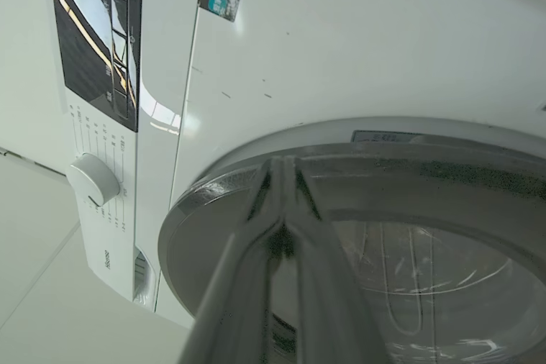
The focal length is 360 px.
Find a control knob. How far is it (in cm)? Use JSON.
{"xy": [94, 180], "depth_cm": 36.6}
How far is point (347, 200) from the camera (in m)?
0.246
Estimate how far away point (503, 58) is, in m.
0.201
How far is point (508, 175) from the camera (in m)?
0.202
